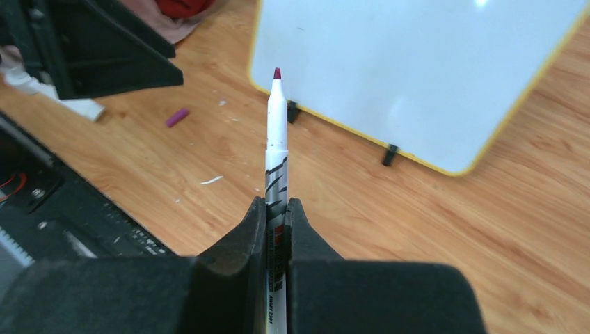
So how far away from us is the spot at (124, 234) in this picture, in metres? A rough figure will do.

0.43

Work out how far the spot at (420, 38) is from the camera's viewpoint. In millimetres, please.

347

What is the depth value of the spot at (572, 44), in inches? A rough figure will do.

19

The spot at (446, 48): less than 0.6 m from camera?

yes

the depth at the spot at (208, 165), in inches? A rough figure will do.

18

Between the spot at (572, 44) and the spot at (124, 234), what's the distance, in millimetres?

766

